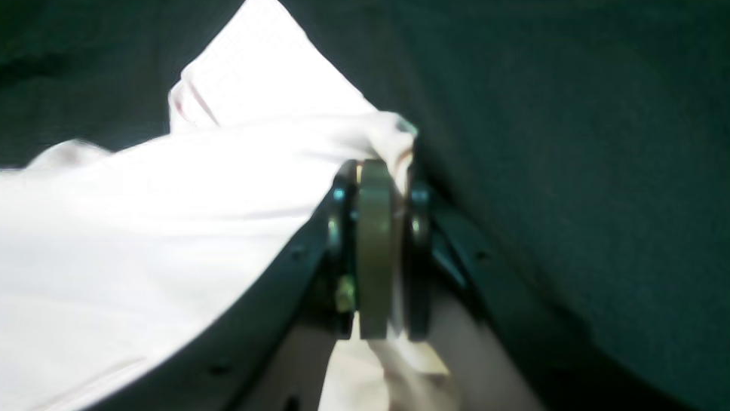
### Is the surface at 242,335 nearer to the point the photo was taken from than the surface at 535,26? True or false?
true

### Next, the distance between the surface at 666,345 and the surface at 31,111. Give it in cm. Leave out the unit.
39.8

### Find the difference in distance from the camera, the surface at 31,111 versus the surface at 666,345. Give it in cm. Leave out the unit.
12.2

